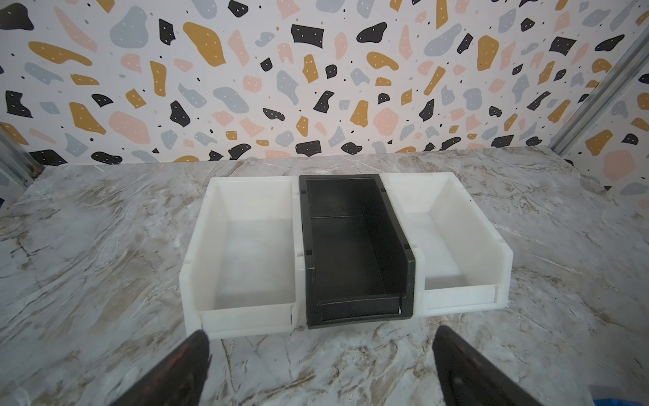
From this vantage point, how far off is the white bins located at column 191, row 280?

8.8 in

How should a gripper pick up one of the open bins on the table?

Grip one side wall and lift gently.

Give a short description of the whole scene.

Three open bins sit side by side on a marbled surface, with a dark one between two white ones. Behind them is a white backdrop with a terrazzo-like pattern of colored patches and small dots. Two dark gripper fingers show at the bottom edge, and a bit of something blue is at the lower right corner.

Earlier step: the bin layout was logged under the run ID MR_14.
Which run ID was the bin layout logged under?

The bin layout was logged under run ID MR_14.

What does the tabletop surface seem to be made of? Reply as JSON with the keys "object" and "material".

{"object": "tabletop", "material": "marble or a marble-look surface"}

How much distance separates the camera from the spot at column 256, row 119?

17.6 in

